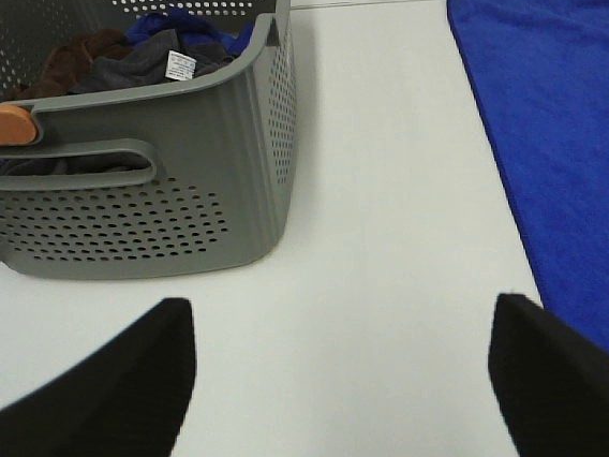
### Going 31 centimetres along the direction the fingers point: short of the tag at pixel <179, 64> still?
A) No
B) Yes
B

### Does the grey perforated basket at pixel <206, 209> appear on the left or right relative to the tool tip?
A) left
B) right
A

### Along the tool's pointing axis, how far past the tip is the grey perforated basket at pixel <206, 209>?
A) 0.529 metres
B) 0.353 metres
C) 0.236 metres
C

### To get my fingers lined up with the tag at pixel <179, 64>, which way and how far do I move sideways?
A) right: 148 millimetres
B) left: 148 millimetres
B

